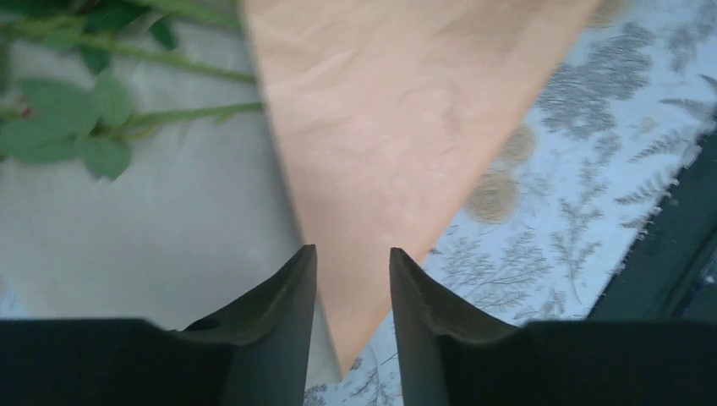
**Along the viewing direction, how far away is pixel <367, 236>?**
The depth is 27 centimetres.

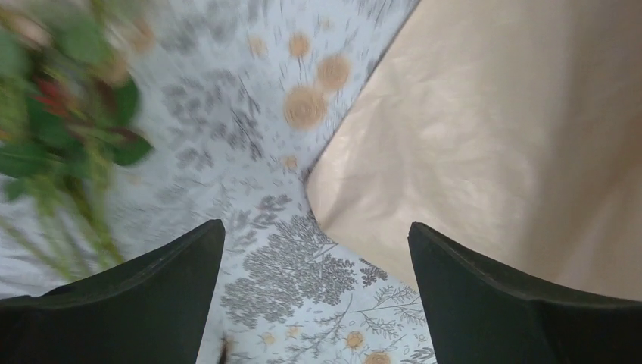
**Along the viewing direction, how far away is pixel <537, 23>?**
The depth is 29 centimetres.

